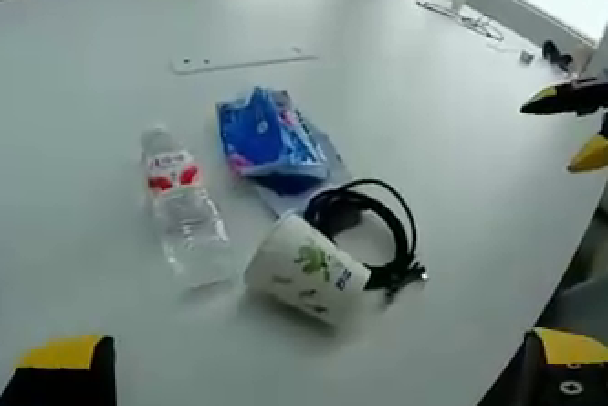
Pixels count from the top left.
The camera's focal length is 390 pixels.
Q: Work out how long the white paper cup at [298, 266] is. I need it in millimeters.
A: 82 mm or so.
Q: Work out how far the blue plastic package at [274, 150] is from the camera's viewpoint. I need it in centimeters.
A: Close to 40.3 cm.
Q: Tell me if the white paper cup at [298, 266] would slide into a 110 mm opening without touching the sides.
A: Yes.
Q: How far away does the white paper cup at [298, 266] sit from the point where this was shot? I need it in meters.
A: 0.272 m, roughly.
